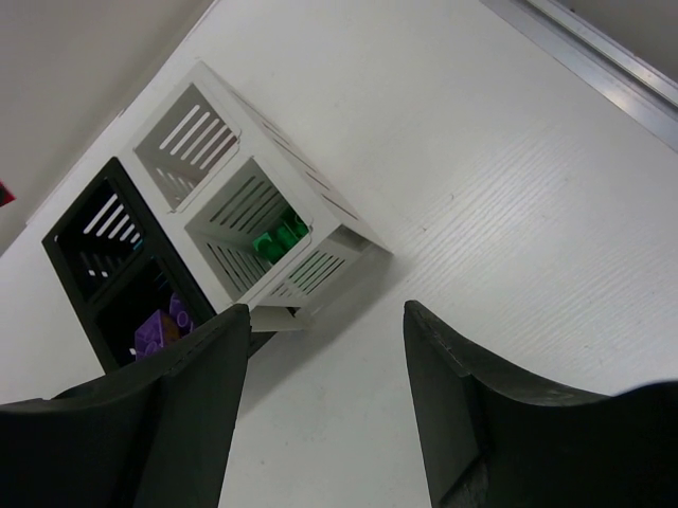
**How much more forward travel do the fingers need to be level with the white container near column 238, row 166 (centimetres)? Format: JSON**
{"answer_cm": 15.9}

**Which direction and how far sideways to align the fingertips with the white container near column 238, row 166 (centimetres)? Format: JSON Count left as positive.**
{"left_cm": 6.6}

